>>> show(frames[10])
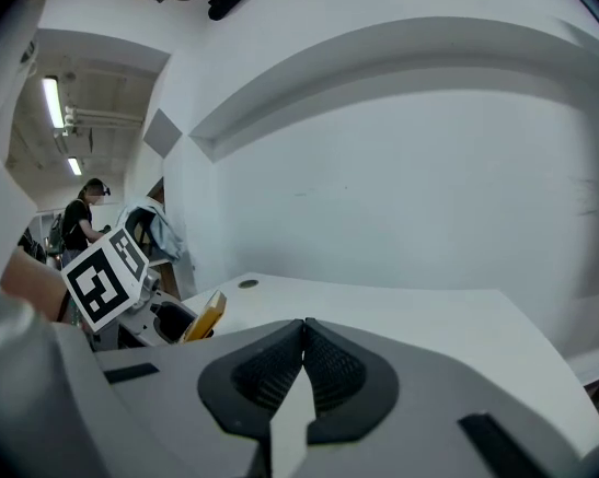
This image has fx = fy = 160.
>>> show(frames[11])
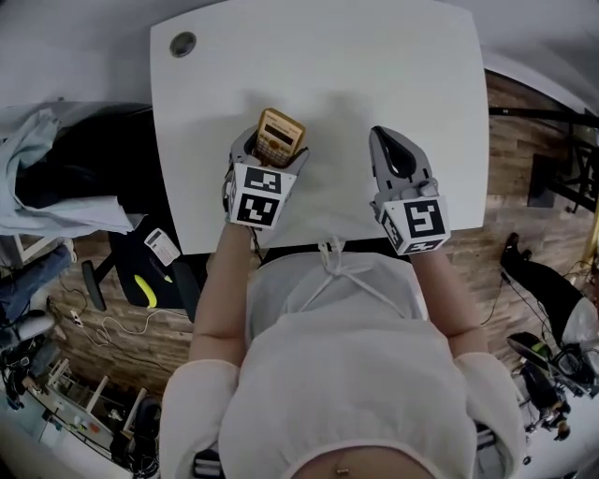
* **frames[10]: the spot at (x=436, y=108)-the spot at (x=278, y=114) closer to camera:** the spot at (x=436, y=108)
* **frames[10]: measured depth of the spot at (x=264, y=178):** 680 mm
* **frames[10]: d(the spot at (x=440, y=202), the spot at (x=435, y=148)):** 155 mm
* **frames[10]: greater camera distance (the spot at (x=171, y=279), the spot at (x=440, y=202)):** the spot at (x=171, y=279)
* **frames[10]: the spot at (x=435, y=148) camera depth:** 345 mm
